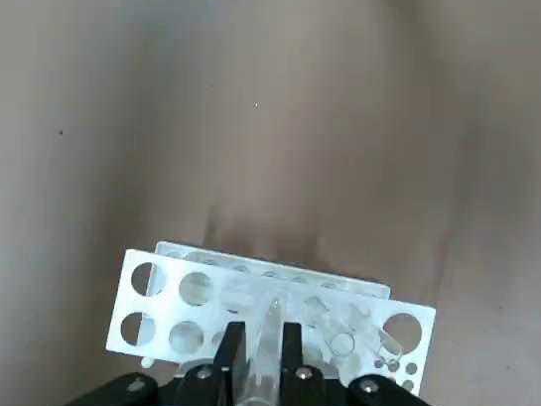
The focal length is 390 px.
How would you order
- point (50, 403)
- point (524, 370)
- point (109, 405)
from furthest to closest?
point (524, 370)
point (50, 403)
point (109, 405)

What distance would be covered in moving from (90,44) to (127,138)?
9.1 centimetres

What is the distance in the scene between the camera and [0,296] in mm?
346

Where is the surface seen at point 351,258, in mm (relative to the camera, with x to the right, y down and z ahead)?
(79, 54, 368)

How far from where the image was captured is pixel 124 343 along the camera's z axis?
25.7 centimetres

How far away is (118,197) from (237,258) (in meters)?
0.122

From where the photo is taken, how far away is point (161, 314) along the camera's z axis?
260 millimetres

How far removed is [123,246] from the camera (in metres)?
0.355

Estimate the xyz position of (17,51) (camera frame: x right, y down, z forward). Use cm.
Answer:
(-22.5, -13.5, 35.5)

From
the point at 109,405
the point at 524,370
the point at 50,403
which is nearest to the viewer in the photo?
the point at 109,405

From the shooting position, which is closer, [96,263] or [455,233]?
[96,263]

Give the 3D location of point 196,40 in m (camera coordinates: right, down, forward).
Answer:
(-0.069, -0.151, 0.366)

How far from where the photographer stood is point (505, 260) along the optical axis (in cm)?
37.8

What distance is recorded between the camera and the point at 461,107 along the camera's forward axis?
380mm

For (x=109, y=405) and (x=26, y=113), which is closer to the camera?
(x=109, y=405)

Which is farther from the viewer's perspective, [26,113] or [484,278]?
[484,278]

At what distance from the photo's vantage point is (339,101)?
37.3 centimetres

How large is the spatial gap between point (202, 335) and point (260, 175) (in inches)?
6.30

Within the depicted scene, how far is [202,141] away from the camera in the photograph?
0.363 metres

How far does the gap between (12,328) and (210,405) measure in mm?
334

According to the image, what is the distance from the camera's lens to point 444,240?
0.375 metres

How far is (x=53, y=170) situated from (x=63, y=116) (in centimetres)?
4.9

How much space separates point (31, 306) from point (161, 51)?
259mm
